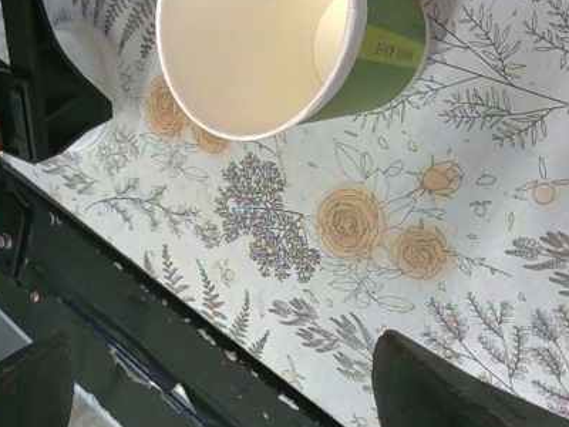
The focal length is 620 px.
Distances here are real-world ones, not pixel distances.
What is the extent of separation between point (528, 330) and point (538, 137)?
8.9cm

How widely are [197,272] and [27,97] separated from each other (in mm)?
152

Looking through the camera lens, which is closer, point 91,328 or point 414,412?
point 414,412

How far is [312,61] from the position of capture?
0.327 m

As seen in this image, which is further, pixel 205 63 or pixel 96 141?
pixel 96 141

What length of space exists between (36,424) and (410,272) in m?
0.241

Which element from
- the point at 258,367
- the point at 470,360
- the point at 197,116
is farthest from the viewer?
the point at 258,367

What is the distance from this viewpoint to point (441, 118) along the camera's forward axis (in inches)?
12.13

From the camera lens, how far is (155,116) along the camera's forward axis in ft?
1.338

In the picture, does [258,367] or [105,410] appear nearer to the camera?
[258,367]

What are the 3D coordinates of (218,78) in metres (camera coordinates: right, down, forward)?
(-0.028, -0.056, 0.260)

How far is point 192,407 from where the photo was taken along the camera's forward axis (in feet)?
1.373

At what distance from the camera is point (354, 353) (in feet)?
1.139

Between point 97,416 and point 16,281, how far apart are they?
0.454 feet

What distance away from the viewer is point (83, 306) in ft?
1.550

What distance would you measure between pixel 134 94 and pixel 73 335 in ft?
0.663

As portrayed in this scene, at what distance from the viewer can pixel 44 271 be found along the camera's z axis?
0.493 m

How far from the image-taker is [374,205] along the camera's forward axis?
1.088 feet

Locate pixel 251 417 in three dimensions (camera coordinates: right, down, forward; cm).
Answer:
(-2.2, 13.3, 39.2)

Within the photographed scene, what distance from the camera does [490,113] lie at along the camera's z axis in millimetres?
296

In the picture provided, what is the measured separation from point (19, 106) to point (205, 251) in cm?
14.3

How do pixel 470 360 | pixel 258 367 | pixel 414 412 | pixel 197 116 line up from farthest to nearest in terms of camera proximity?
pixel 258 367 → pixel 470 360 → pixel 197 116 → pixel 414 412

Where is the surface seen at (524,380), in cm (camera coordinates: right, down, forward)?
(11.4, 8.0, 30.0)
